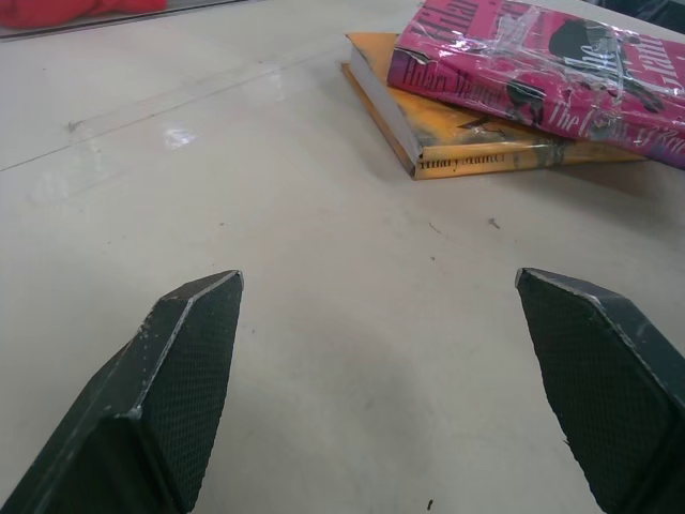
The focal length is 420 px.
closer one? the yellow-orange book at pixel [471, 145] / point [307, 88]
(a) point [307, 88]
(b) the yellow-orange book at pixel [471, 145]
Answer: (b) the yellow-orange book at pixel [471, 145]
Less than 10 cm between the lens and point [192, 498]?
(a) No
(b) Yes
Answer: (b) Yes
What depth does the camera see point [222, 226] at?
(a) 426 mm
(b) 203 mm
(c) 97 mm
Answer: (b) 203 mm
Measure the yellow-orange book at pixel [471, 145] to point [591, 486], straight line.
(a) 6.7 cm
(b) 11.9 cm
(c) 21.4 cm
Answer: (c) 21.4 cm
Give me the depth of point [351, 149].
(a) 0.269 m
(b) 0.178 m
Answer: (a) 0.269 m
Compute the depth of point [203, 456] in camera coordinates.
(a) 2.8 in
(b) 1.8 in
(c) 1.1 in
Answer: (a) 2.8 in
